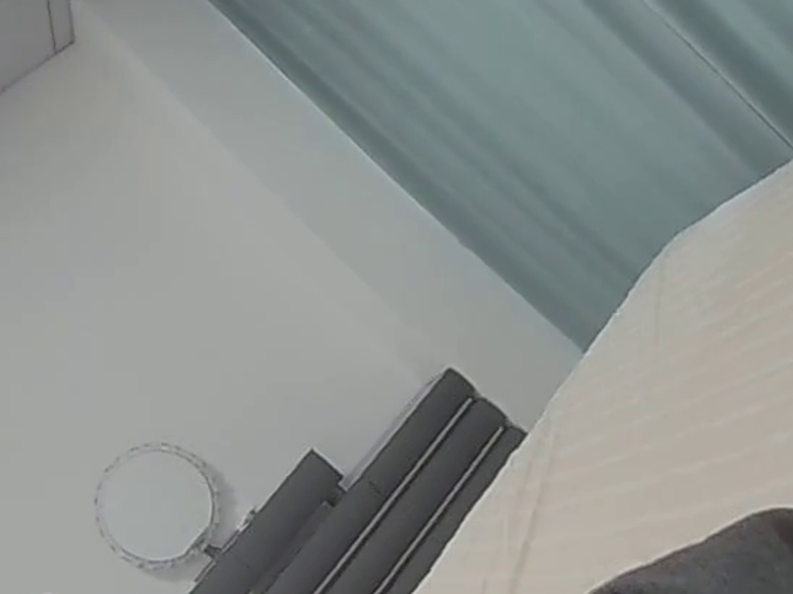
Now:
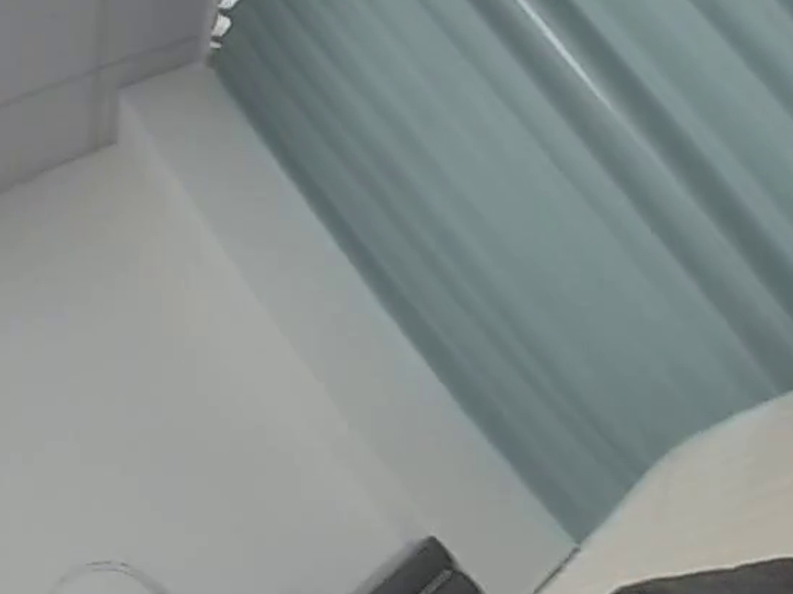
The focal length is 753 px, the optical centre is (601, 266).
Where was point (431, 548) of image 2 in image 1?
[451, 380]
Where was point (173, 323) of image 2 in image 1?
[166, 207]
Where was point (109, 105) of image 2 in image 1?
[63, 5]
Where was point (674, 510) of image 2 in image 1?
[670, 295]
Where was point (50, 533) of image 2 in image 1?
[86, 430]
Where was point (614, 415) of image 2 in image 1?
[606, 225]
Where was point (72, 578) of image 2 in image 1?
[114, 468]
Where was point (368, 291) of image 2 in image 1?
[351, 143]
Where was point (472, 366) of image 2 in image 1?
[462, 198]
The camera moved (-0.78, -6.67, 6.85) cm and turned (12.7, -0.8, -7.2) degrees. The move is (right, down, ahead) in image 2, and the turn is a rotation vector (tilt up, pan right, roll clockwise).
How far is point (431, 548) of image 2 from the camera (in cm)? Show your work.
Same point in image 1: (451, 380)
Lens distortion: too large to triangulate
Depth ≈ 293.5 cm
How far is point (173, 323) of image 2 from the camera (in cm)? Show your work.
Same point in image 1: (166, 207)
Lens distortion: too large to triangulate
Depth ≈ 304.0 cm
